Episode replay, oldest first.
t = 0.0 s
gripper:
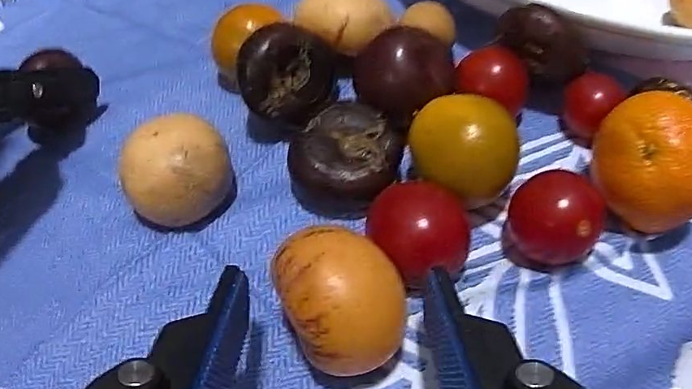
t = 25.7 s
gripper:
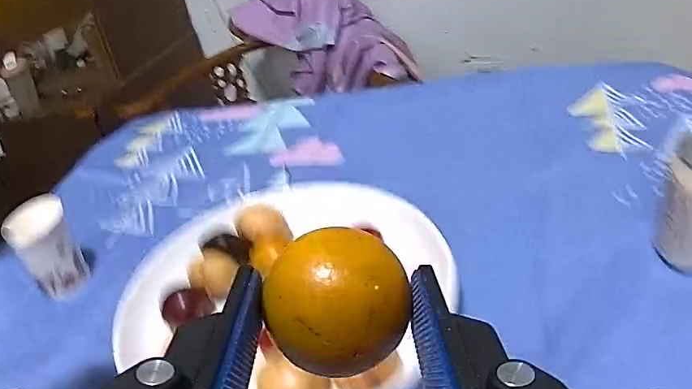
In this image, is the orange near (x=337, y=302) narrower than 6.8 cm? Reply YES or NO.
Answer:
YES
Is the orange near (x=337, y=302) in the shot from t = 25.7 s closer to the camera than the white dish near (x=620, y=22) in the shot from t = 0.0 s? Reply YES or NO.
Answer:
YES
